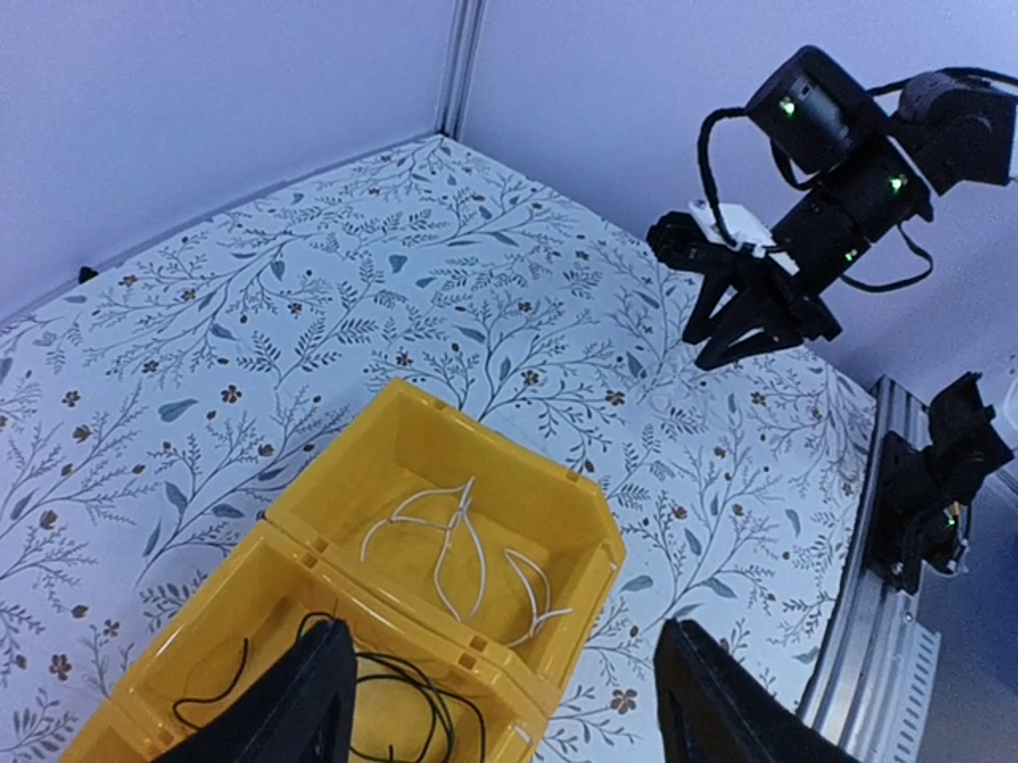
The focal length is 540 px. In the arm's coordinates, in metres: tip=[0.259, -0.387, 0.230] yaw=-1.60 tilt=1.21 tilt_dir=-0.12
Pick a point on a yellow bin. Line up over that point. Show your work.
Yellow bin: pixel (411, 444)
Going straight down, the gripper lands at: (416, 736)
Error right in the picture ≈ -0.020 m
Error up in the picture ≈ 0.175 m
Picture right, in the arm's axes = (cos(yaw), sin(yaw)) = (cos(-1.60), sin(-1.60)) = (-0.029, -1.000)
Picture up, in the arm's axes = (-sin(yaw), cos(yaw)) = (1.000, -0.029)
Move = error right * picture right + error up * picture up = -0.020 * (-0.029, -1.000) + 0.175 * (1.000, -0.029) = (0.176, 0.015) m
Target = tip + move = (0.259, -0.387) + (0.176, 0.015) = (0.435, -0.372) m
Length of the move = sqrt(0.176^2 + 0.015^2) = 0.177 m
Already lined up (within 0.02 m)? 0.177 >= 0.02, so no
